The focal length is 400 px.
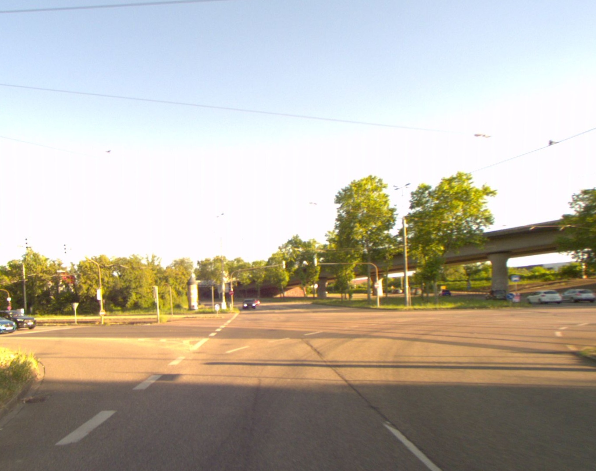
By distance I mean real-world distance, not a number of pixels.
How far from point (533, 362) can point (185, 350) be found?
364 inches

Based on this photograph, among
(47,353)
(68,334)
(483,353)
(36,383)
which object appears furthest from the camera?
(68,334)

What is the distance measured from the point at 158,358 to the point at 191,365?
179cm

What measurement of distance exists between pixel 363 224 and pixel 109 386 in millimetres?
48857

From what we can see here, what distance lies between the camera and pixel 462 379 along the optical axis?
25.6 ft

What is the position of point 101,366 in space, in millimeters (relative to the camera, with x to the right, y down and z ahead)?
(-5558, 3635, 10013)

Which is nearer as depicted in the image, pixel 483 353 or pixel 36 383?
pixel 36 383

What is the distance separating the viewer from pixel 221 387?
7.23 metres

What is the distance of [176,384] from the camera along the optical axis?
25.1 feet

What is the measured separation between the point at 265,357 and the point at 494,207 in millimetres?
51772

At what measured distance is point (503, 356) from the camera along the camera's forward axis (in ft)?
34.5

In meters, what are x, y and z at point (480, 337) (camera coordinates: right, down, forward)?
(5.71, 3.50, 14.76)

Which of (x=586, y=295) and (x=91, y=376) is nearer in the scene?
(x=91, y=376)

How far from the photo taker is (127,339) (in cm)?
1784

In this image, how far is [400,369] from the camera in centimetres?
899

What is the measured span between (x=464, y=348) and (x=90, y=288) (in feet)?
242

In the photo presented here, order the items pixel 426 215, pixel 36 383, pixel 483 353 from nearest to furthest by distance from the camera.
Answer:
pixel 36 383
pixel 483 353
pixel 426 215

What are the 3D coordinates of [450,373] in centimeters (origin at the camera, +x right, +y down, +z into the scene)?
(285, 277, 850)

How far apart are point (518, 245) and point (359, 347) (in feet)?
286

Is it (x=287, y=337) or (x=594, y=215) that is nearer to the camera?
(x=287, y=337)

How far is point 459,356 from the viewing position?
10.6 m

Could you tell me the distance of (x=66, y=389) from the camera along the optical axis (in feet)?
23.8

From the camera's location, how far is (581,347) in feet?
38.7
